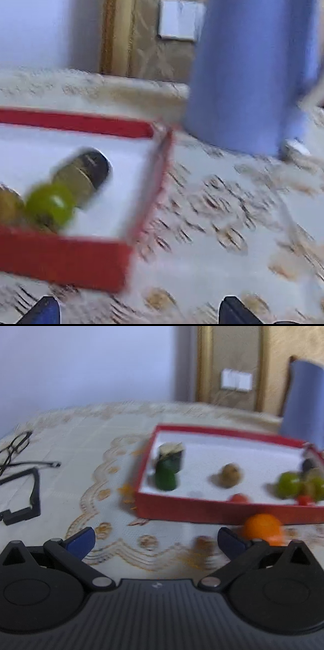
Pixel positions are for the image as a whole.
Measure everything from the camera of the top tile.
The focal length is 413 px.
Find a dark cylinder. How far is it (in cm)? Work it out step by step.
Position in the image: (85, 174)
Edge pixels: (70, 159), (99, 189)
Span in the image = sqrt((99 - 70)^2 + (189 - 159)^2) = 42 px
Real span ≈ 3.0 cm
Distance = focal length * real span / span in the image = 413 * 3.0 / 42 = 29.5 cm
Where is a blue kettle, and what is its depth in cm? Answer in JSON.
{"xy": [260, 45], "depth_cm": 37.1}
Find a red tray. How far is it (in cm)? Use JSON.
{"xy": [35, 251], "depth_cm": 21.1}
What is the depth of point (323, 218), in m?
0.31
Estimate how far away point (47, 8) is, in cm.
90.9
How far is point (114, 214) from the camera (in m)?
0.29
